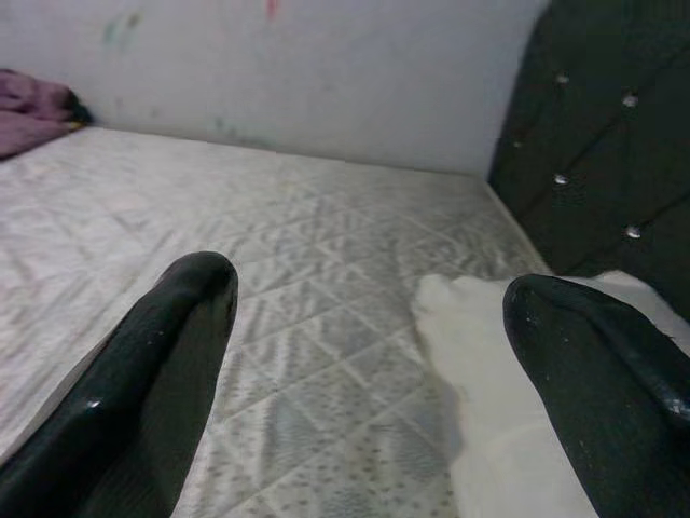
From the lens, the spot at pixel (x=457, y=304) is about 0.605 meters away.
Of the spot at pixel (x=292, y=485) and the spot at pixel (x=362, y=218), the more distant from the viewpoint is the spot at pixel (x=362, y=218).
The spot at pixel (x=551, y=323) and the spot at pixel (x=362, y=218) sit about 0.933 meters from each other.
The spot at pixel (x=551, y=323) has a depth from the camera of 0.085 meters.
